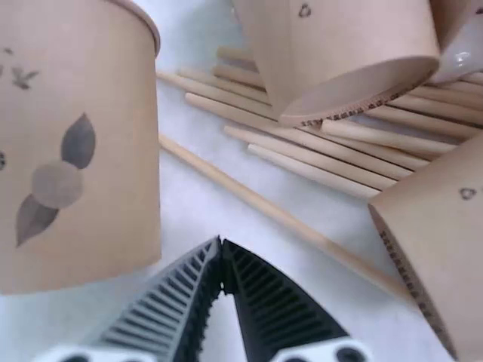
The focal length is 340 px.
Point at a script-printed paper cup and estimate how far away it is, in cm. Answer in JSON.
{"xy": [386, 47], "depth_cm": 10.8}
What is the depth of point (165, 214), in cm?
17.7
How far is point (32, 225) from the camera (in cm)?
10.5
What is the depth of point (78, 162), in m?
0.108
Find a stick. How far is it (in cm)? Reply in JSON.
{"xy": [250, 199], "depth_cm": 16.8}
